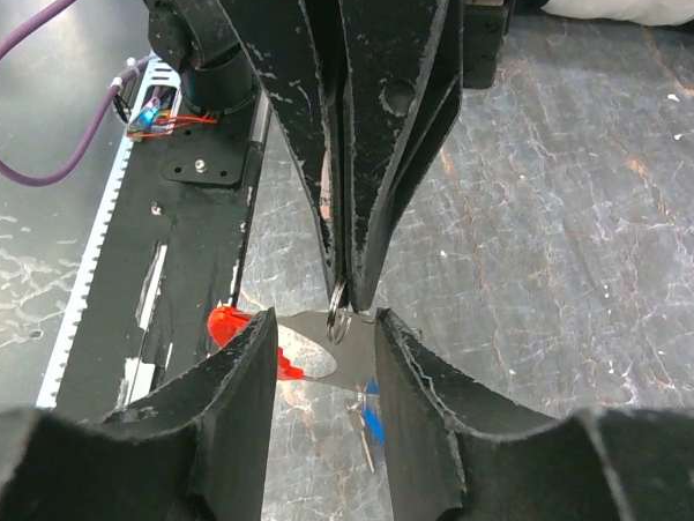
How far off is point x=561, y=258 from whoever took this picture? -> 0.411 m.
How far away does point x=207, y=56 sit from the point where this was shot? -> 0.357 m.
Which one is more in the foreground, point x=610, y=31 or point x=76, y=233? -> Point x=76, y=233.
How far into the scene is point x=640, y=291, counting from the camera? -> 0.401 m.
Q: distance between point x=561, y=258 and point x=34, y=337? -> 0.418 m.
From where this photo was taken, how far away is point x=34, y=337? -> 0.368 m.
What is the direct line distance between point x=610, y=31 and point x=640, y=291? -> 0.286 m.
Between point x=207, y=56 and point x=76, y=233, what's the distance? -> 0.182 m.
